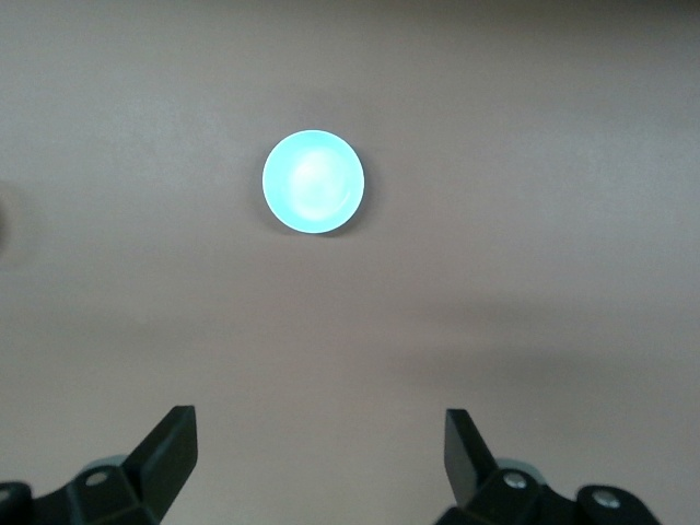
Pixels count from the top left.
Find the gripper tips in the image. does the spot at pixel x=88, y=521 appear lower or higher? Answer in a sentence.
The spot at pixel x=88, y=521 is lower in the image.

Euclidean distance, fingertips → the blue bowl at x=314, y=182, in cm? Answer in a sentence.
The distance from the fingertips to the blue bowl at x=314, y=182 is 40.2 cm.

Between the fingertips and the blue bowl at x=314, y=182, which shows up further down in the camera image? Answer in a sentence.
In the camera image, the fingertips appear further down.

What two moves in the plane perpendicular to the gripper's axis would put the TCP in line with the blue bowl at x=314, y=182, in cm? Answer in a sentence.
In the end effector's frame, pointing the fingers straight at the blue bowl at x=314, y=182 calls for a shift of 3.3 cm to the left and 11.9 cm up.

